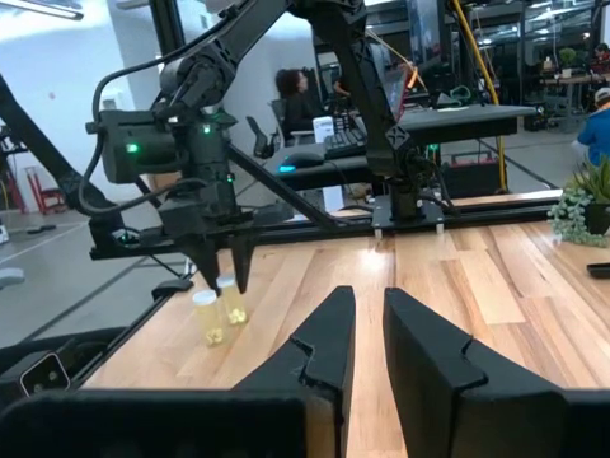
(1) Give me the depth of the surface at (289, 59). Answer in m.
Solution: The surface at (289, 59) sits about 4.31 m away.
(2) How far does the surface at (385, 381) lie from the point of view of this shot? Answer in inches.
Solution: Around 15 in.
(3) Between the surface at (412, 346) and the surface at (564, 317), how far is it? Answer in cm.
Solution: I'd say 42 cm.
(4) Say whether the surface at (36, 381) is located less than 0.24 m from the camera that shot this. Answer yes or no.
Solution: no
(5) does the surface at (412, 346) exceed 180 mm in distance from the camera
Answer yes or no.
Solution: no
